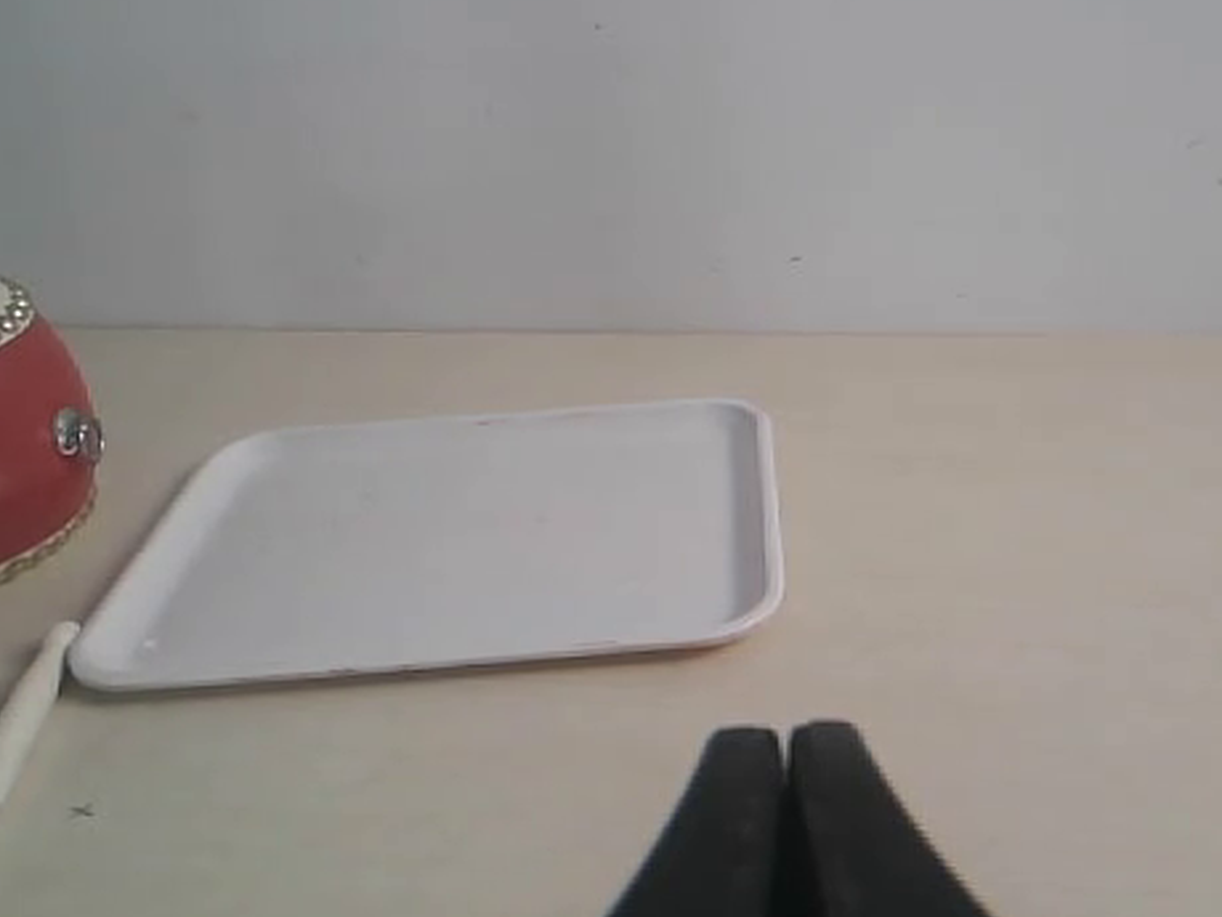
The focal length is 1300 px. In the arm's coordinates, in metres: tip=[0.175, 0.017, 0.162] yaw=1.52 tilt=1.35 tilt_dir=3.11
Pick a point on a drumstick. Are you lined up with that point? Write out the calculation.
Drumstick: pixel (6, 748)
Going straight down, the gripper lands: below the image
Error right in the image ~ -0.261 m
Error up in the image ~ 0.236 m
Image right, in the arm's axes = (cos(yaw), sin(yaw)) = (cos(1.52), sin(1.52)) = (0.051, 0.999)
Image up, in the arm's axes = (-sin(yaw), cos(yaw)) = (-0.999, 0.051)
Move = error right * image right + error up * image up = -0.261 * (0.051, 0.999) + 0.236 * (-0.999, 0.051) = (-0.249, -0.249) m
Target = tip + move = (0.175, 0.017) + (-0.249, -0.249) = (-0.074, -0.232) m
Length of the move = sqrt((-0.249)**2 + (-0.249)**2) = 0.352 m
Lined up (within 0.02 m)? 0.352 >= 0.02, so no
